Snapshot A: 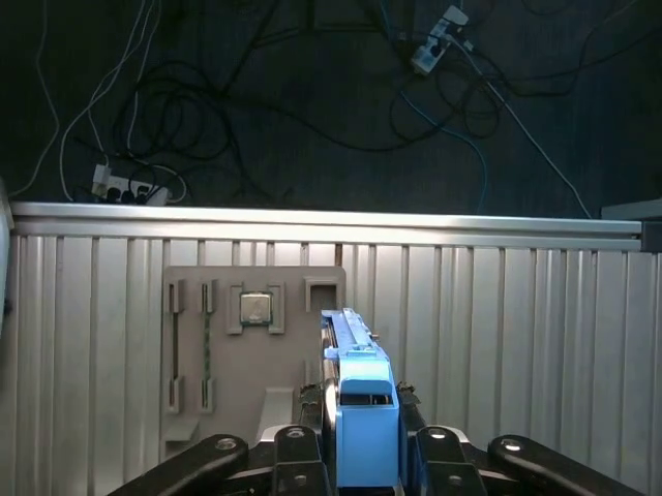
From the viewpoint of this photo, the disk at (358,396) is 0.14 m away.
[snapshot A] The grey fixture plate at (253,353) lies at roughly 0.47 m from the camera.
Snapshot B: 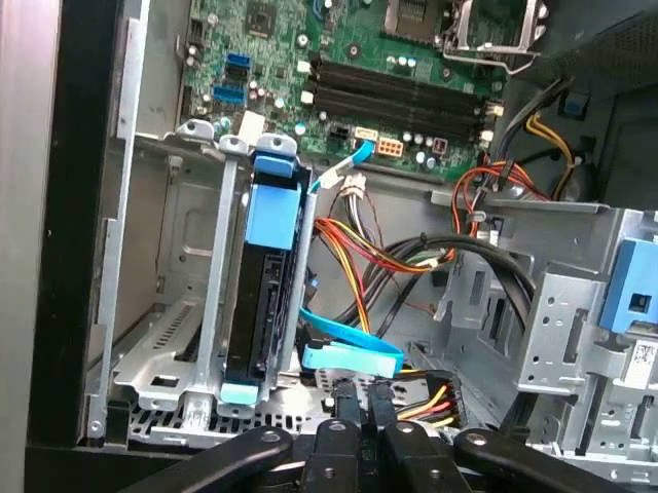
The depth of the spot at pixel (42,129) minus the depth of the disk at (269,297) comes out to -0.04 m.
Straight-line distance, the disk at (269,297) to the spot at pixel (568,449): 0.18 m.
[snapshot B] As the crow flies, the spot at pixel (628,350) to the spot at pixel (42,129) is 0.28 m.
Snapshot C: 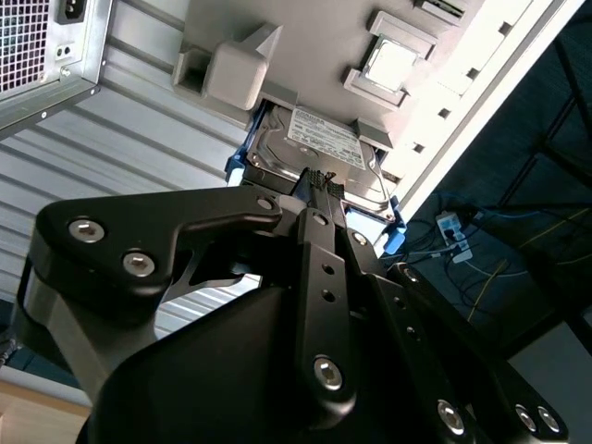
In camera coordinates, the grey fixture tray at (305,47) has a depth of 0.31 m.
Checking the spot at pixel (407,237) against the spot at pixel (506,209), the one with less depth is the spot at pixel (506,209).
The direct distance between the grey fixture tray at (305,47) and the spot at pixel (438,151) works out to 0.17 m.
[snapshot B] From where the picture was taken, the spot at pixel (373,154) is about 0.33 m away.
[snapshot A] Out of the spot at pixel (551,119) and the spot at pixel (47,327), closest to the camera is the spot at pixel (47,327).
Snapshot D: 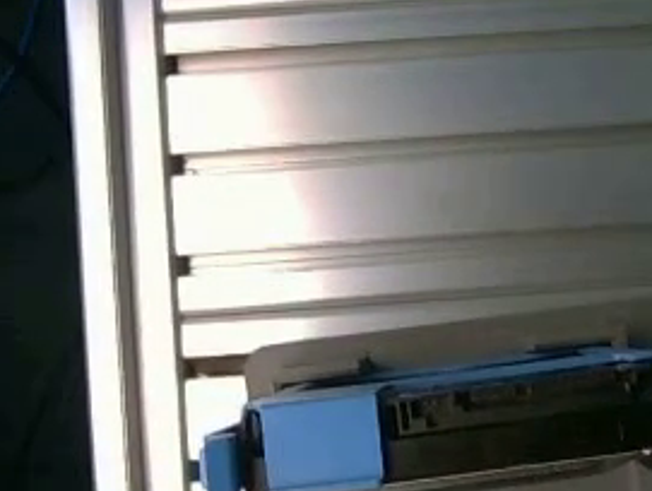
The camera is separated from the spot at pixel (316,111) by 0.38 m.
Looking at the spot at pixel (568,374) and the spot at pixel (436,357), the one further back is the spot at pixel (436,357).
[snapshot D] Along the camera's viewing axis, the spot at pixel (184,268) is 0.39 m out.
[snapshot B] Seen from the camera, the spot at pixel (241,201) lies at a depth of 0.19 m.
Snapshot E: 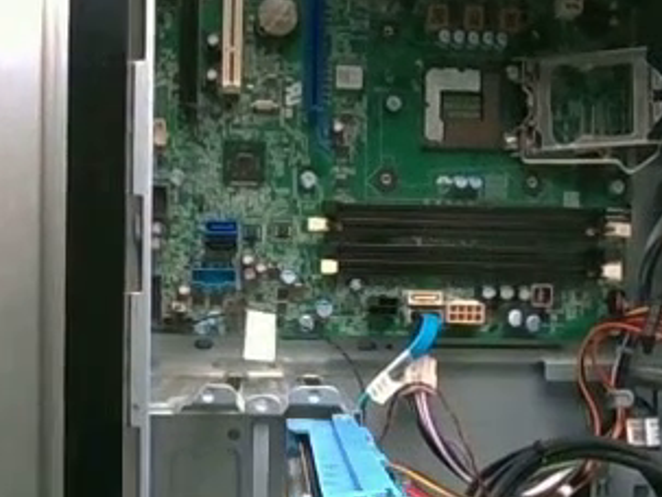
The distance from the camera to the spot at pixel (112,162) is 0.28 m.
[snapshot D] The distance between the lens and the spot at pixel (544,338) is 0.36 m.
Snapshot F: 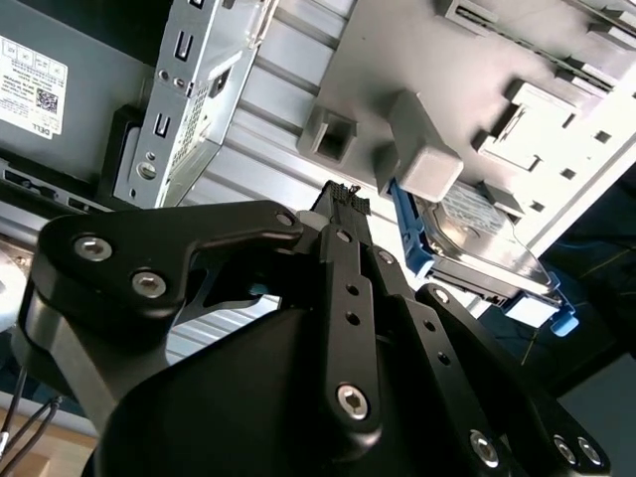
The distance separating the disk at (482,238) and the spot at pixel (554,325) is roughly 0.07 m.
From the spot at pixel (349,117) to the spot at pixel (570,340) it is 1.61 m.
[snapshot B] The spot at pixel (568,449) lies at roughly 0.21 m from the camera.
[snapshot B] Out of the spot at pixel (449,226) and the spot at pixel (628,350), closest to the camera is the spot at pixel (628,350).
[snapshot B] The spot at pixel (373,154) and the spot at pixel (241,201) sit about 0.17 m from each other.
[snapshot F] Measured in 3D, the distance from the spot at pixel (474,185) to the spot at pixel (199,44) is 0.28 m.
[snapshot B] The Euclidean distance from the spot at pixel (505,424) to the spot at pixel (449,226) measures 0.18 m.
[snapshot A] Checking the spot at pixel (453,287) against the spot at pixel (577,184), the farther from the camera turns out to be the spot at pixel (577,184).
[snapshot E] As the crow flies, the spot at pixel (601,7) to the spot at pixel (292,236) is 0.20 m.
